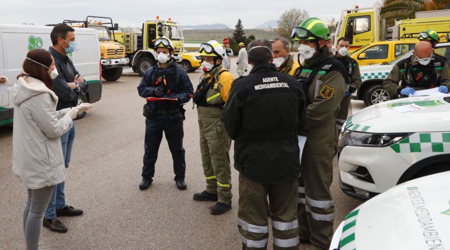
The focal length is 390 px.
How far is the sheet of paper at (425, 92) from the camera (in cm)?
499.2
